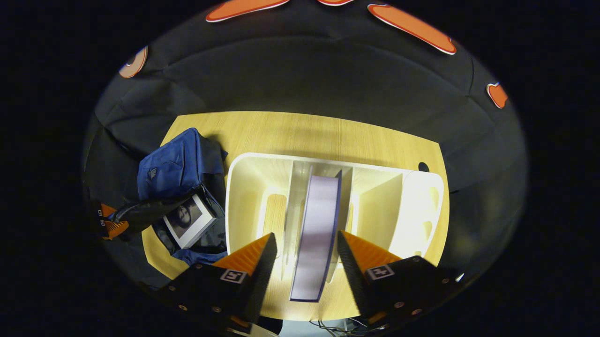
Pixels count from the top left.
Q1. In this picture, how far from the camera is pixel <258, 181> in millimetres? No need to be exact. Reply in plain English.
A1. Depth: 284 millimeters.

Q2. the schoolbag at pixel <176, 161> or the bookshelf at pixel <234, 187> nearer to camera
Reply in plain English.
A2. The bookshelf, it seems.

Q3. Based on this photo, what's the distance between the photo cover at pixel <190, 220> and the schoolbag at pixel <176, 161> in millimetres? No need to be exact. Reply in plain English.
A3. Approximately 162 millimeters.

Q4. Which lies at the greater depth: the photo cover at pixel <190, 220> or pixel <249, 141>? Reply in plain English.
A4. The farther one is pixel <249, 141>.

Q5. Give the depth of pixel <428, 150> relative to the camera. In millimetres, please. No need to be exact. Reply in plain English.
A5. Estimated at 399 millimeters.

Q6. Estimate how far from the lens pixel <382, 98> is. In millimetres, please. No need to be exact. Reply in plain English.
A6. It's roughly 261 millimeters from the lens.

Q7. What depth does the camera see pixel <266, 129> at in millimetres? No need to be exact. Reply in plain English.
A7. Close to 405 millimeters.

